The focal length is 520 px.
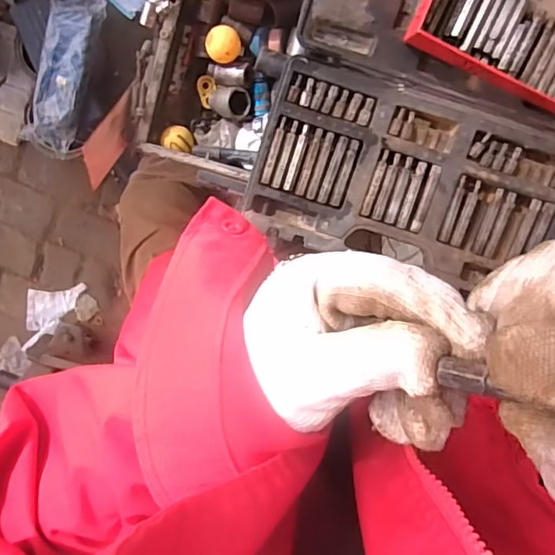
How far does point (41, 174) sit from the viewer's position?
1.257m

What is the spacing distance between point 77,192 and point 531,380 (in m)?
1.287

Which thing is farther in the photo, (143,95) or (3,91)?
(3,91)

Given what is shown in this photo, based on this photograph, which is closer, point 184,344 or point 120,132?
point 184,344

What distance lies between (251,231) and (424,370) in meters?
0.165

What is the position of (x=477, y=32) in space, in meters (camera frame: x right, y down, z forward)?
(0.197, -0.245, 0.511)

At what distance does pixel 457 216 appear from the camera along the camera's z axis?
0.567 meters

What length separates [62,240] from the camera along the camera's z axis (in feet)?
4.280

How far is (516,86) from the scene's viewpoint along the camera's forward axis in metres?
0.522

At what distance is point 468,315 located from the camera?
183 mm

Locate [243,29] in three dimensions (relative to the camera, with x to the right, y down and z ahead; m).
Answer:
(-0.039, -0.283, 0.571)

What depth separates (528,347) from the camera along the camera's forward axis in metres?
0.155

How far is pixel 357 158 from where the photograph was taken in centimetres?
55.1

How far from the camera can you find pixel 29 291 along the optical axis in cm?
131.8

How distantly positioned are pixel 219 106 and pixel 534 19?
0.335 metres

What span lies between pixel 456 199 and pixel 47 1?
3.034ft

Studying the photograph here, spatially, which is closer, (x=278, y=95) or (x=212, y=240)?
(x=212, y=240)

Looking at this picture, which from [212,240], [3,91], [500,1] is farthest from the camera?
[3,91]

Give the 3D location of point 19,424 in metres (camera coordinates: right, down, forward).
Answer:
(-0.154, 0.086, 0.304)

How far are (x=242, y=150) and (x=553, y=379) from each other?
1.656 feet

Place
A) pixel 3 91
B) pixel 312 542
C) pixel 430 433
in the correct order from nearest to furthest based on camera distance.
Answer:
pixel 430 433
pixel 312 542
pixel 3 91

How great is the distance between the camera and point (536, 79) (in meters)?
0.533

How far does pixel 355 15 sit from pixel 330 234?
227mm
